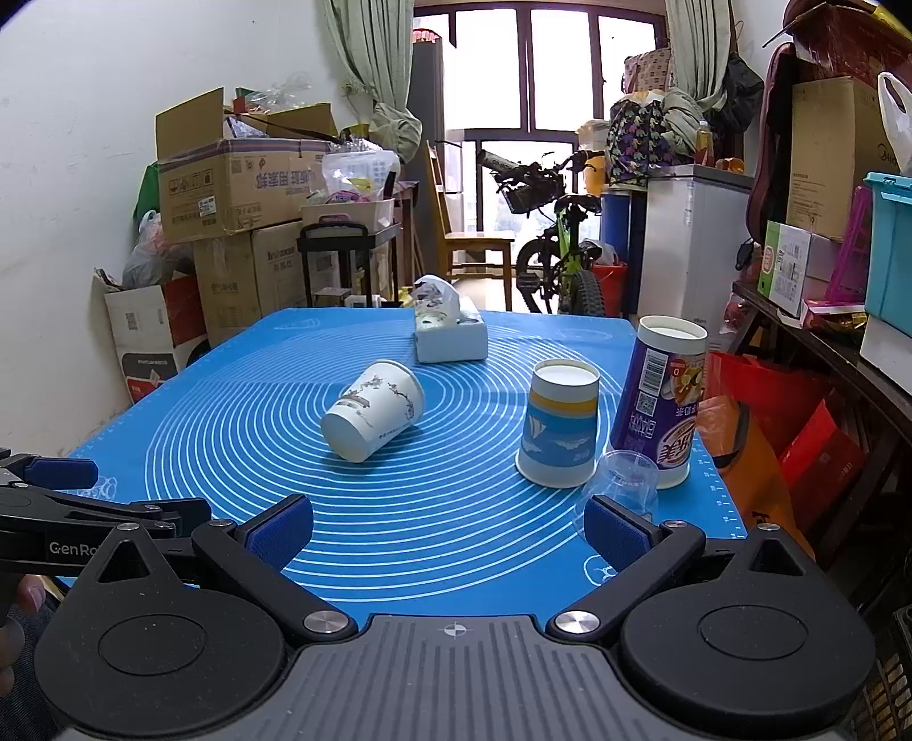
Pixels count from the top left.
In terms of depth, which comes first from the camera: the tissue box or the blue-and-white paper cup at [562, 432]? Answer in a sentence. The nearer one is the blue-and-white paper cup.
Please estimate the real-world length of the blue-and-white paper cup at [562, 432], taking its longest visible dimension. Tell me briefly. 9.5 cm or so.
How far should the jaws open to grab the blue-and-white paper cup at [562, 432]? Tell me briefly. Roughly 5.3 cm.
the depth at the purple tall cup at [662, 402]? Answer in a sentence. It's roughly 27.0 cm from the lens.
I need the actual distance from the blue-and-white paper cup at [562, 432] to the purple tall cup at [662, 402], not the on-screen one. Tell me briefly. 7.4 cm or so.
